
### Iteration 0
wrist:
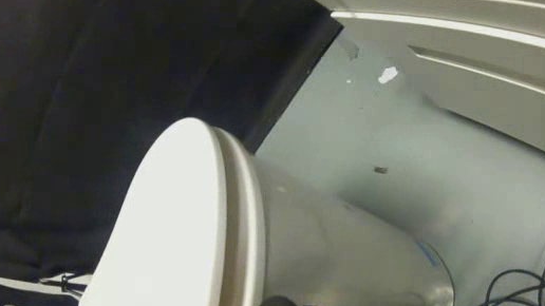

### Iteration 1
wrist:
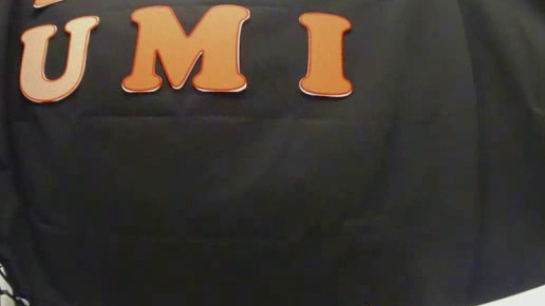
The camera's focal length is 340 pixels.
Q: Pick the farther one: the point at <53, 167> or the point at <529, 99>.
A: the point at <53, 167>
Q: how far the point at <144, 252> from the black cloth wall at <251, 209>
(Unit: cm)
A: 42.2 cm
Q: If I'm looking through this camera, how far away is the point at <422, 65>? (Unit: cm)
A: 108.4 cm
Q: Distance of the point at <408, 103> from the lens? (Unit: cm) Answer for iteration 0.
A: 53.5 cm
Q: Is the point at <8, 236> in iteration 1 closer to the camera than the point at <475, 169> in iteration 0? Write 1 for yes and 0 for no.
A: 0
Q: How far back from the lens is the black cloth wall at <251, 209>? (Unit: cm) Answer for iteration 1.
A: 106.8 cm
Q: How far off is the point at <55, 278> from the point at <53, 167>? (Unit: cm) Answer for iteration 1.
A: 53.4 cm
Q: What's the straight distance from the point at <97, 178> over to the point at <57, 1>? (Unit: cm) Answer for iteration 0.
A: 72.2 cm
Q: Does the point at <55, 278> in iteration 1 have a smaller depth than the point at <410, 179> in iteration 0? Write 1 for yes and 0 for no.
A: 0
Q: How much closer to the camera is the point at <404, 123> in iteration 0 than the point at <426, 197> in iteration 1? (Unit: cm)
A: 54.3 cm
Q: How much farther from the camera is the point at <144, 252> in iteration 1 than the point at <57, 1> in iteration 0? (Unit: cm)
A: 36.5 cm
